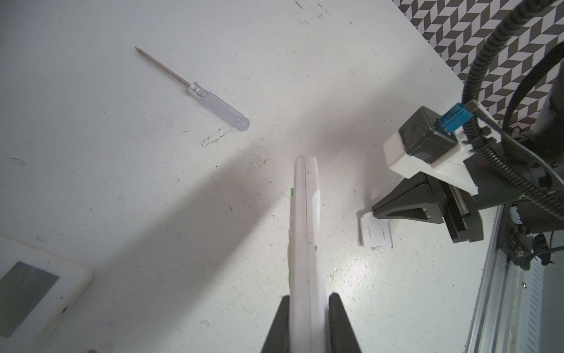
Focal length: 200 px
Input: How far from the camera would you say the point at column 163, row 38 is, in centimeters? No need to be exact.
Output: approximately 25 centimeters
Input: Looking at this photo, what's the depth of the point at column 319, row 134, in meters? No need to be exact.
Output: approximately 0.29 meters
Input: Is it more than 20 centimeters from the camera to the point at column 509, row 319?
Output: yes
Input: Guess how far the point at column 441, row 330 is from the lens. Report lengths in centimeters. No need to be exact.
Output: approximately 26 centimeters
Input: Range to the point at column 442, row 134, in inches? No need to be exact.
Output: approximately 6 inches
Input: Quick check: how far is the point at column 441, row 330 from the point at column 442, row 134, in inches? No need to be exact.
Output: approximately 10 inches
